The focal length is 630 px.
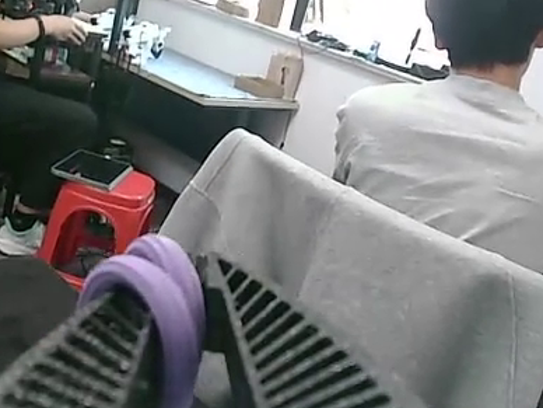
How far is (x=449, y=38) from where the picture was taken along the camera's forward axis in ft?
3.442

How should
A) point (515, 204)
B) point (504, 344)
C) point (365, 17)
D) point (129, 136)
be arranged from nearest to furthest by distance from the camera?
1. point (504, 344)
2. point (515, 204)
3. point (365, 17)
4. point (129, 136)

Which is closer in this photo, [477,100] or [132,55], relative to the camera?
[477,100]

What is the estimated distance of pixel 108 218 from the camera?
6.584 feet

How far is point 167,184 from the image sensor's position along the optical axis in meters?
2.804

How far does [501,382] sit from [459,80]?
560mm

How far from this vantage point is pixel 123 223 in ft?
6.590

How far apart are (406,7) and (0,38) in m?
1.392

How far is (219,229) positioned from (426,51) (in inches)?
64.01

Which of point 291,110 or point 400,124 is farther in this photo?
point 291,110

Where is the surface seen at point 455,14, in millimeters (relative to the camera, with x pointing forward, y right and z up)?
(1026, 299, 308)

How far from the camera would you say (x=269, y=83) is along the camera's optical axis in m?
2.607

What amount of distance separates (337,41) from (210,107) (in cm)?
58.2

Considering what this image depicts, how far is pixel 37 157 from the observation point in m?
2.105

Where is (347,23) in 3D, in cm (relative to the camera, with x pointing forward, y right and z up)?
(241.8, 29.6, 69.9)

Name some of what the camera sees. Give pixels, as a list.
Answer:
- purple strap [177,317]

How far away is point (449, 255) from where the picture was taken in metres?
0.674

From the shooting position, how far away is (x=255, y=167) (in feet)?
2.693
